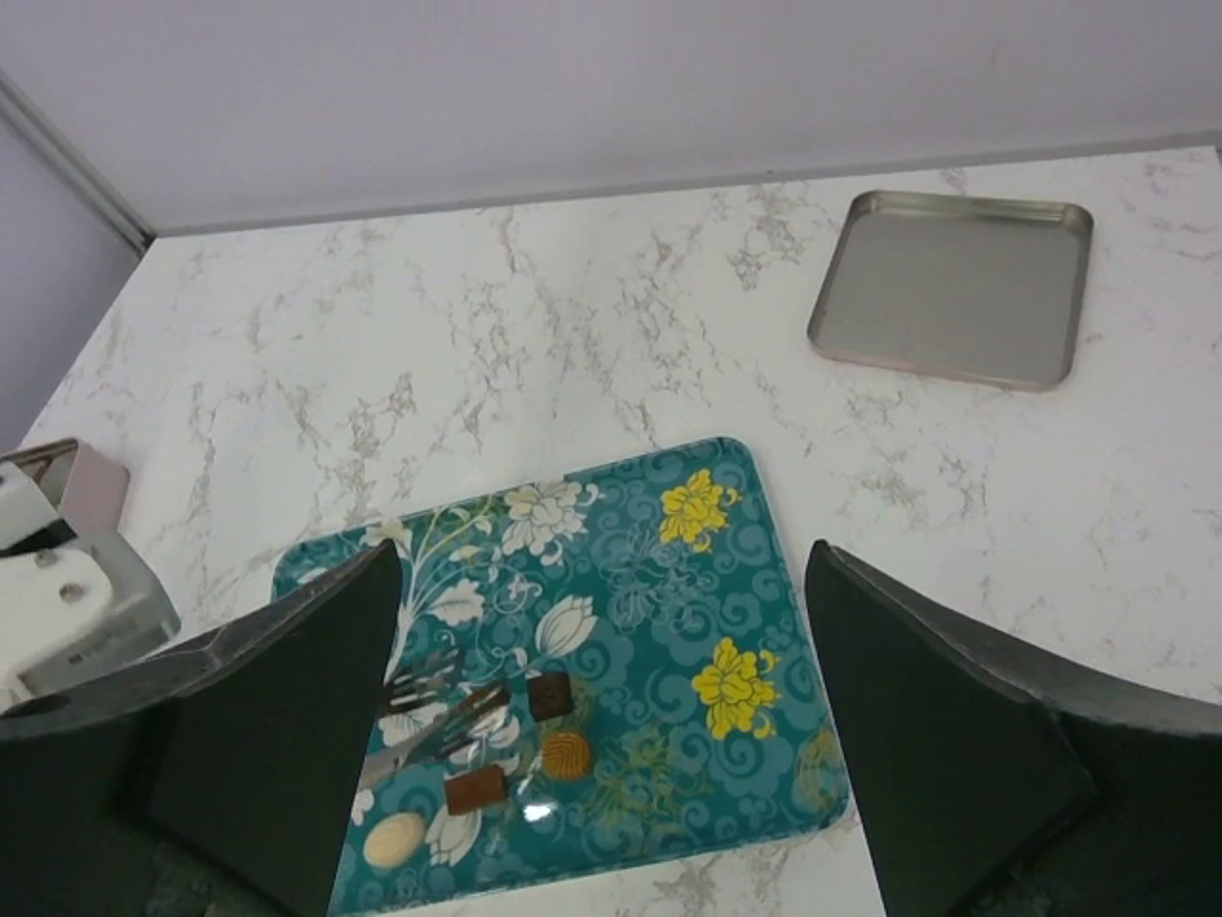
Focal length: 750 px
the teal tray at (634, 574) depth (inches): 20.3
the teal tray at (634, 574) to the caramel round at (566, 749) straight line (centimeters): 12.5
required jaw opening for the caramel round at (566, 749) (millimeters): 30
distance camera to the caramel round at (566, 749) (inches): 17.6
